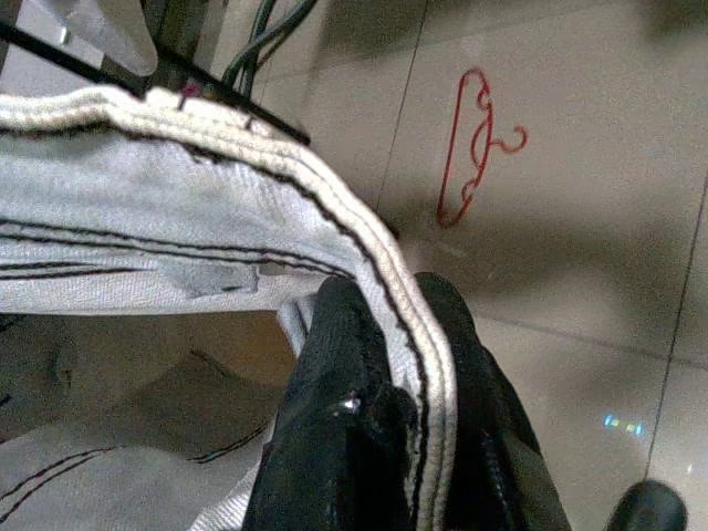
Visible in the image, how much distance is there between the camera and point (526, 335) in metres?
0.729

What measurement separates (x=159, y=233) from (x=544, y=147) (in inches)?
31.84

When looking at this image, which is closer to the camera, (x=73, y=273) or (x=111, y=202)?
(x=111, y=202)

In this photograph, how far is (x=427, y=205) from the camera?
908 mm

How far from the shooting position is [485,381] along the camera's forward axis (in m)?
0.061

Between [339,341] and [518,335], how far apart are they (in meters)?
0.737

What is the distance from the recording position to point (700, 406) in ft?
1.853

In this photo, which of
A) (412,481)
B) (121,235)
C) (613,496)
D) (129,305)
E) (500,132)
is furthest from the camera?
(500,132)

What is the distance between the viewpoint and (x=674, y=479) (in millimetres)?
566

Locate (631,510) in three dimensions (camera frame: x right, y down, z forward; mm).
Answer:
(359, 325, 572)

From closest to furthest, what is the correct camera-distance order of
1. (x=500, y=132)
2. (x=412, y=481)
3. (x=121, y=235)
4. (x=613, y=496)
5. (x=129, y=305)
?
(x=412, y=481) < (x=121, y=235) < (x=129, y=305) < (x=613, y=496) < (x=500, y=132)

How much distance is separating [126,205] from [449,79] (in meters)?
0.969

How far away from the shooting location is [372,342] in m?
0.063

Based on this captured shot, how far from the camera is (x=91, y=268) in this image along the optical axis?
10.2 cm

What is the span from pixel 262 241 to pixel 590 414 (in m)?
0.706

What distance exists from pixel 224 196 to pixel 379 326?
30 millimetres

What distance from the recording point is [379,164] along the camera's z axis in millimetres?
1017

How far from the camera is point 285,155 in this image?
6.0 cm

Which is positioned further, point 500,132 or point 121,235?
point 500,132

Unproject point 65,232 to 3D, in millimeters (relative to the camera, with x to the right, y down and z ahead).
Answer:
(-52, -5, 80)

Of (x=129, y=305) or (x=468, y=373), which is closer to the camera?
(x=468, y=373)

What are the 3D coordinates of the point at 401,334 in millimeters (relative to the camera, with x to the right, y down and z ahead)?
(7, 10, 61)
